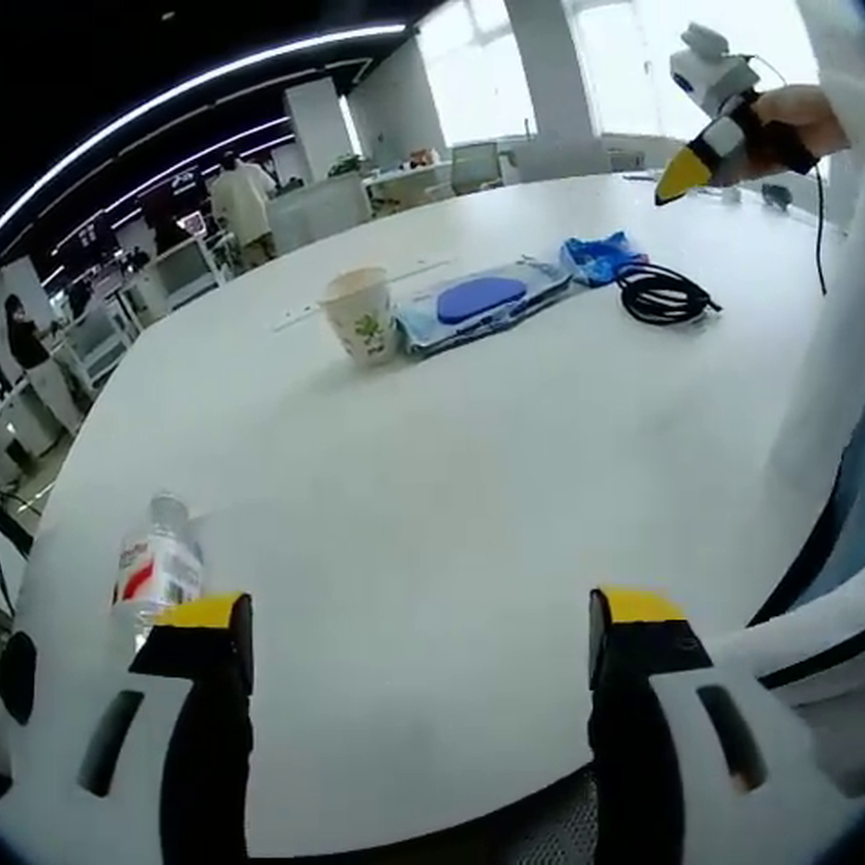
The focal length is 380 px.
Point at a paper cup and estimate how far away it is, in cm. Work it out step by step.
Location: (357, 312)
Endpoints: (329, 322), (391, 312)
Size in the image = √((391 − 329)² + (322 − 312)²) = 63 px
True size ≈ 5.8 cm
Depth = focal length × true size ÷ size in the image = 380 × 5.8 ÷ 63 = 35.0 cm
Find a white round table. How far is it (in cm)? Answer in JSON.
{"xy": [427, 487], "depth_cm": 24.1}
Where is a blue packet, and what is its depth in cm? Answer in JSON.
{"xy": [602, 256], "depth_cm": 42.9}
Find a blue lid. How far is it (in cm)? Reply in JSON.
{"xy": [478, 301], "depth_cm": 38.9}
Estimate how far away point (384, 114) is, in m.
4.40
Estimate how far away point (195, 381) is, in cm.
47.4
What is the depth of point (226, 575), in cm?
22.1
